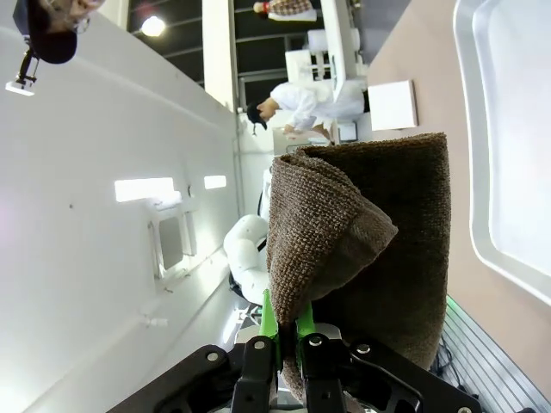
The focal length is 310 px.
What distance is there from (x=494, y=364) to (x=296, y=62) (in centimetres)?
530.8

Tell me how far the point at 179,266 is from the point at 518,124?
346.5 centimetres

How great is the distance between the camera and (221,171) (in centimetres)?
519.8

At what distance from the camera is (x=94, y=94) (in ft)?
7.06

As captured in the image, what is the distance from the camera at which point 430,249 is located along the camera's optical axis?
0.422 ft

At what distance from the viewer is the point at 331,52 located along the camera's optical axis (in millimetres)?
1950

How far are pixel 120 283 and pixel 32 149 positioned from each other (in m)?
1.28

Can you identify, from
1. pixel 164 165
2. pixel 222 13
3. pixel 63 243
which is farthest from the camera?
pixel 222 13

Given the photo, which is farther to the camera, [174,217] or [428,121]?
[174,217]

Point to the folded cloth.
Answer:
[378,257]

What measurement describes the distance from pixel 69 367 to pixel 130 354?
721mm

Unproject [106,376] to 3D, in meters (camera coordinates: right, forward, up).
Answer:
(-1.251, 1.866, -1.208)

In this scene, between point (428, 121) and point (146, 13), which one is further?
point (146, 13)

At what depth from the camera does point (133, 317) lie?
2380mm

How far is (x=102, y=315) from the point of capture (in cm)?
201.1

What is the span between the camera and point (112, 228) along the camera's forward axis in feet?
7.57

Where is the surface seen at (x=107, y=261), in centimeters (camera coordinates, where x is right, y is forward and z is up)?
(-130.8, 218.8, -37.3)

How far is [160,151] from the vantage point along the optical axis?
3.26 metres
